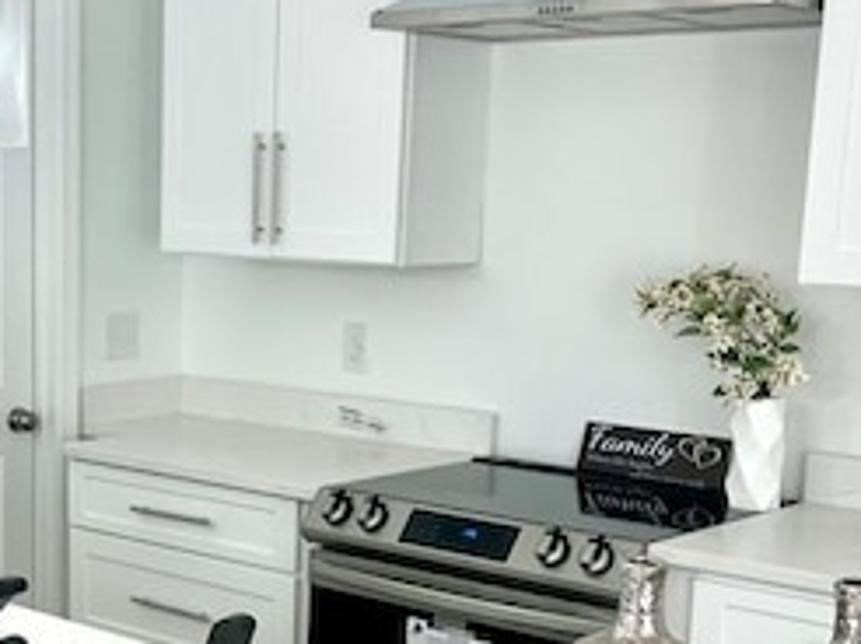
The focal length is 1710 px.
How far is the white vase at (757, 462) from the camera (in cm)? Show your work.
Edge pixels: (759, 398), (755, 513)
Actual size ≈ 22.2 cm
Apparent size = √((759 - 755)² + (513 - 398)²) = 115 px
Depth = focal length × actual size / apparent size = 1710 × 22.2 / 115 = 330.1 cm
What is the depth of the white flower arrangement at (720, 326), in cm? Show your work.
Edge pixels: (640, 316), (802, 316)
Actual size ≈ 31.5 cm
Apparent size = 802 - 640 = 162 px
Depth = focal length × actual size / apparent size = 1710 × 31.5 / 162 = 332.5 cm
